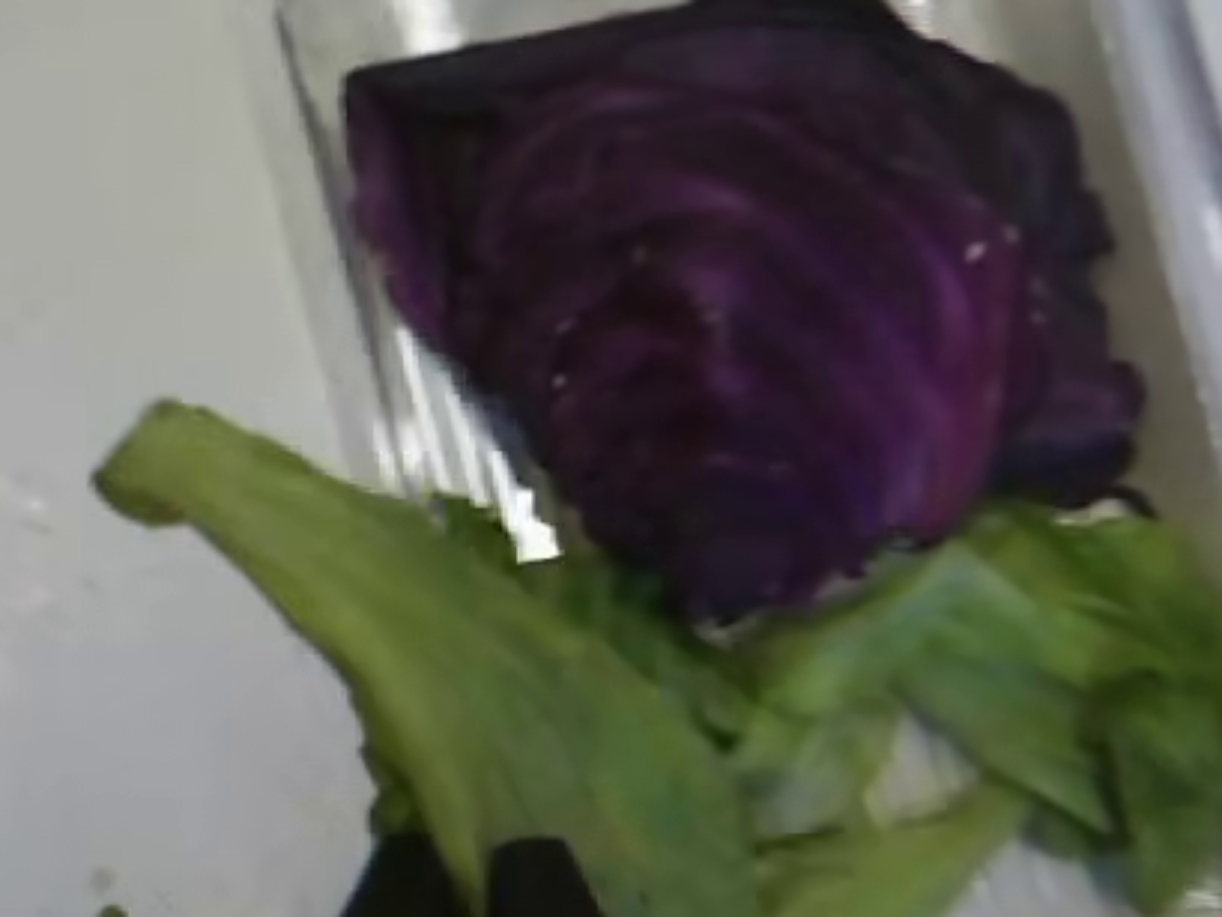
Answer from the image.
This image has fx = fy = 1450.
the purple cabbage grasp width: 4 inches
